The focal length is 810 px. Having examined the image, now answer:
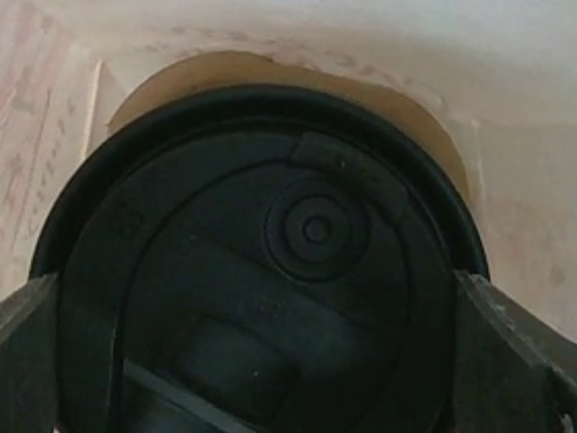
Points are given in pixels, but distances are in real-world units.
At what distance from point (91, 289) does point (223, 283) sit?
23mm

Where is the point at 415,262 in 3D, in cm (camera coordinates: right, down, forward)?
(2.2, 0.8, 14.1)

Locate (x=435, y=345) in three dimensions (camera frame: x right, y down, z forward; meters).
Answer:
(0.026, 0.023, 0.143)

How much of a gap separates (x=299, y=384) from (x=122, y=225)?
0.042 metres

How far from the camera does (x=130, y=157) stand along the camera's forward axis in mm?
144

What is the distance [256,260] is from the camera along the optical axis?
0.465ft

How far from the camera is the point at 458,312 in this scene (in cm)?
14.5

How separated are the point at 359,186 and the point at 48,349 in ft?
0.194

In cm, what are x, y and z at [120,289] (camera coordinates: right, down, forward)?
(-2.9, 1.3, 14.1)

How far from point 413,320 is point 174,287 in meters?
0.042

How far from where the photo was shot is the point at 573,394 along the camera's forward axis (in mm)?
91

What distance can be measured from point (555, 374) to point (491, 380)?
2.7 cm

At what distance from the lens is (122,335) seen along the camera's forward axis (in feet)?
0.465

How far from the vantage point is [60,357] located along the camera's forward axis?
14.1 cm

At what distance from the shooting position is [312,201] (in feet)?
0.461

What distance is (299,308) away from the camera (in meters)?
0.142

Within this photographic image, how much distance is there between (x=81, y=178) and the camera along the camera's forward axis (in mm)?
143

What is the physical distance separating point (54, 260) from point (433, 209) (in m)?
0.069
